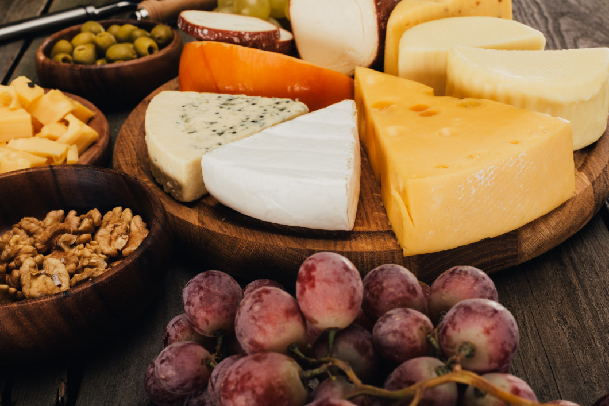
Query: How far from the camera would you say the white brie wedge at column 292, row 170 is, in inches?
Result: Roughly 13.8 inches.
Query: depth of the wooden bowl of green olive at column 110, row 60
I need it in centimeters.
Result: Roughly 50.9 centimeters from the viewpoint.
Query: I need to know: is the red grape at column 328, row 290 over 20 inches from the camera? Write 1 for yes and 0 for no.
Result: 0
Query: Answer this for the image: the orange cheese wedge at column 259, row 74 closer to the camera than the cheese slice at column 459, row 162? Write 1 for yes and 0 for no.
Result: 0
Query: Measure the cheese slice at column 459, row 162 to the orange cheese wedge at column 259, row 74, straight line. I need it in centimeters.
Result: My estimate is 15.5 centimeters.
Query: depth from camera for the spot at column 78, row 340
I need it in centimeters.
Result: The spot at column 78, row 340 sits about 29.8 centimeters away.
